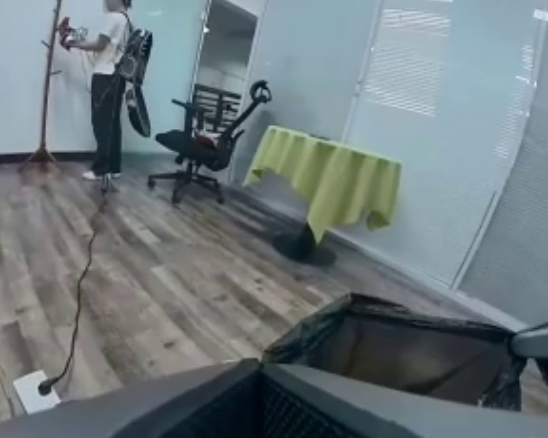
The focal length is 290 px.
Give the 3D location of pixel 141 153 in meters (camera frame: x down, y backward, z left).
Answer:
(-0.778, -3.119, 1.538)

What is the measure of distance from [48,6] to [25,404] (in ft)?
9.546

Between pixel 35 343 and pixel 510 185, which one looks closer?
pixel 35 343

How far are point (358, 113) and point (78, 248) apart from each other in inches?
80.05

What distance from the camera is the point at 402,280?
6.055 ft

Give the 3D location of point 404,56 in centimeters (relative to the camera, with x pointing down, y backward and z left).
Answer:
(-113.8, -178.9, -92.3)

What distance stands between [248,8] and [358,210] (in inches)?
102.46

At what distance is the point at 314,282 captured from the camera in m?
1.559

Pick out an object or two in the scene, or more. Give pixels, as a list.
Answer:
- open bag (410,347)

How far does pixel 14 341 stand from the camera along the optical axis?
26.49 inches

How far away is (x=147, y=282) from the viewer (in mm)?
1181

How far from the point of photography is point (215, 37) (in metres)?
2.978

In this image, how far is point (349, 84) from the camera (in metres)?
2.066

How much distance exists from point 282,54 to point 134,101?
133.8cm

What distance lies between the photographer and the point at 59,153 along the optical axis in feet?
7.705

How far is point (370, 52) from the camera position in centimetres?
192.6

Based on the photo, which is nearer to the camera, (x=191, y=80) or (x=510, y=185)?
(x=510, y=185)

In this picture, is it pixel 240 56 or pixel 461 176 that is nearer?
pixel 461 176
